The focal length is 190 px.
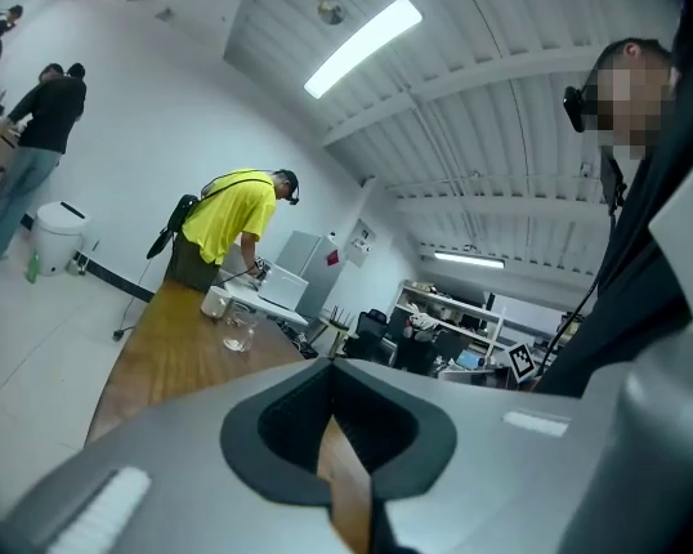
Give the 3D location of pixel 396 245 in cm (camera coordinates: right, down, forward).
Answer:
(90.1, -56.3, 344.6)

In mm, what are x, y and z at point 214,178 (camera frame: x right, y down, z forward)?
(-1364, -1012, 1598)

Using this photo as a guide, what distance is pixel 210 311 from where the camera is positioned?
60.4 cm

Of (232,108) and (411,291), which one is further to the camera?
(411,291)

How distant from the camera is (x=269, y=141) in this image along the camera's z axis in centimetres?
184.8

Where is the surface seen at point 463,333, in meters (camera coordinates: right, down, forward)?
(1.927, 0.946, 2.966)

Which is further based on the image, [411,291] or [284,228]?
[411,291]

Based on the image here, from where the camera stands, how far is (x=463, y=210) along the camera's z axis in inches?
87.91

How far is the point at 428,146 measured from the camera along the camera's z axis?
6.022 feet

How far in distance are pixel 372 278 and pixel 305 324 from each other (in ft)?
6.566

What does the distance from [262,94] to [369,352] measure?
2967 mm

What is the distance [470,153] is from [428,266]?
2.737m

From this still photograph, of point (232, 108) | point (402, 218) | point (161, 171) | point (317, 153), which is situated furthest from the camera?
point (402, 218)

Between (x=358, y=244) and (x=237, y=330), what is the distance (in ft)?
7.900

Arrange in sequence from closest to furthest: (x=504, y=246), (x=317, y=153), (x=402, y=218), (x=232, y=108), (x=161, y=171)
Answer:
(x=161, y=171) < (x=232, y=108) < (x=317, y=153) < (x=504, y=246) < (x=402, y=218)

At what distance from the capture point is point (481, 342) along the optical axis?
2732mm

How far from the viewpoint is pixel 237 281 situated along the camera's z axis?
4.477 feet

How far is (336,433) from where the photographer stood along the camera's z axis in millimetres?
405

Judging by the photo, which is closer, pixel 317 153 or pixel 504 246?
pixel 317 153

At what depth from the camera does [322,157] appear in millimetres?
2339

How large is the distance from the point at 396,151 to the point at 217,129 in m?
2.120

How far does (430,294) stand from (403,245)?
105.3 centimetres

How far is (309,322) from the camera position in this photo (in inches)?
84.45
